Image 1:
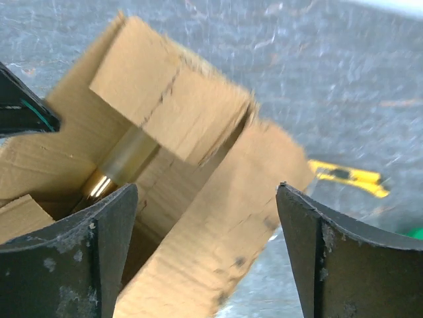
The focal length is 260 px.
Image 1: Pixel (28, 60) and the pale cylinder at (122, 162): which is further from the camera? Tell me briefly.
Probably pixel (28, 60).
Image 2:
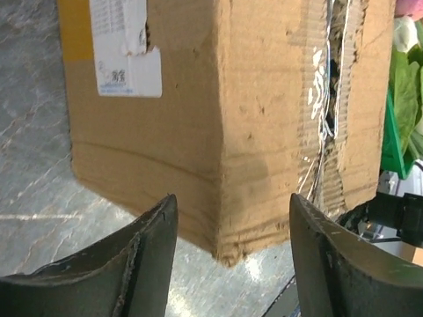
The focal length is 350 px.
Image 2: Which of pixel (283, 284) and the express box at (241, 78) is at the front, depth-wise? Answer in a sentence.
I'd say the express box at (241, 78).
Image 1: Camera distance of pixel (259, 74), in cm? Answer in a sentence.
It's roughly 40.8 centimeters from the lens.
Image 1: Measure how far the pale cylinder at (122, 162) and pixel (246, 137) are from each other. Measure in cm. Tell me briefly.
Looks like 20.2 centimeters.
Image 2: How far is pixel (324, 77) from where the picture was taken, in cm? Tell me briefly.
Looks like 17.6 centimeters.
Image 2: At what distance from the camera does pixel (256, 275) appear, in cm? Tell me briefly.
45.9 centimeters or so.
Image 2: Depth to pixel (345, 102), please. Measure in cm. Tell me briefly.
Roughly 19.3 centimeters from the viewpoint.
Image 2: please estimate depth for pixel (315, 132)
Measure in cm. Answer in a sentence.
The depth is 17.9 centimeters.
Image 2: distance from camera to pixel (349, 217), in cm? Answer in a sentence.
It's 60.9 centimeters away.
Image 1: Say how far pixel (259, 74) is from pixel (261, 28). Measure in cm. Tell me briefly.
Straight line: 8.0 centimeters.
